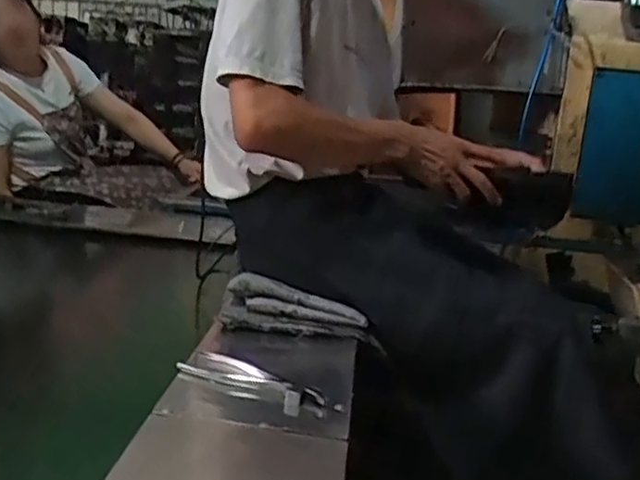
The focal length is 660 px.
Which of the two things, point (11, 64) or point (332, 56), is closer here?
point (332, 56)

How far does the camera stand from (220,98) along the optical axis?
1.008 metres

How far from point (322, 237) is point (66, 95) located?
141.2 cm

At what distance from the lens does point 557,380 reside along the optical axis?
3.430 feet

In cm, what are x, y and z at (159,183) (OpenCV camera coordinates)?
(-51.5, -18.3, 212.3)

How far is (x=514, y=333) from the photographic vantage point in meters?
1.020

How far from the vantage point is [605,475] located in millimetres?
1066

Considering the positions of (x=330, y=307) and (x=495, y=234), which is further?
(x=495, y=234)

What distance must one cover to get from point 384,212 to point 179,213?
0.776m

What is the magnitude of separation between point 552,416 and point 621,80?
1.004 meters

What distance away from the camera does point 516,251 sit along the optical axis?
1.756 metres

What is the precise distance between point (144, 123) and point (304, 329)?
1.243 meters

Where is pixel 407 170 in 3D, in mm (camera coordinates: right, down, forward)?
(137, -109, 1034)

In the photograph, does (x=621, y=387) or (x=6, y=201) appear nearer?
(x=621, y=387)

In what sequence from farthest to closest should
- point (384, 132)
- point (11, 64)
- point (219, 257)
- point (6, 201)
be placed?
point (11, 64), point (6, 201), point (219, 257), point (384, 132)

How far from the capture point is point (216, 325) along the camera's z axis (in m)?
1.005

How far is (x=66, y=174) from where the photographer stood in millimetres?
2008

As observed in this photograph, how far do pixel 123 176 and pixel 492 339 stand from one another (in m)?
1.449

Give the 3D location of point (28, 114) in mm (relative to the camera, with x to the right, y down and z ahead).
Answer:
(-830, -357, 1870)

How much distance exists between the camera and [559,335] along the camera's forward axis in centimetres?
103.2

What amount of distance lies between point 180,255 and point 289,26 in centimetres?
75.5

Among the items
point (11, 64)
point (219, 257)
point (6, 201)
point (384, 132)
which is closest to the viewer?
point (384, 132)

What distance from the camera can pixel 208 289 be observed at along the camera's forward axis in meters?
1.365
